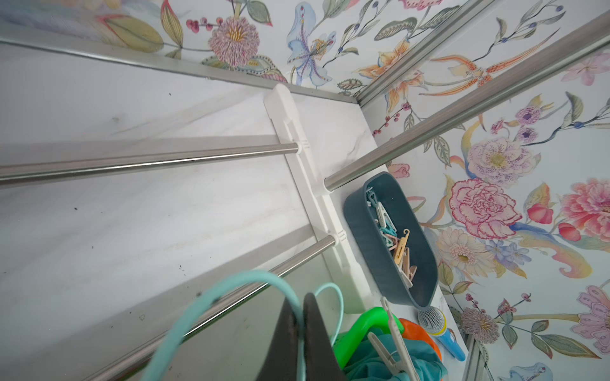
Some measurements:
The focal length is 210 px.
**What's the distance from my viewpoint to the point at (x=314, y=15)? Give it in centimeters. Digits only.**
39.0

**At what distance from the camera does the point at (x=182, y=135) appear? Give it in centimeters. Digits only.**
28.2

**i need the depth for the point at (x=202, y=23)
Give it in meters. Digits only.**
0.319

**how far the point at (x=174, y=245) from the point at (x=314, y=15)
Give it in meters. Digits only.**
0.420

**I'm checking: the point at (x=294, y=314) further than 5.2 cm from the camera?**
yes

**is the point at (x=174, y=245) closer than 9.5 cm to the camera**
no

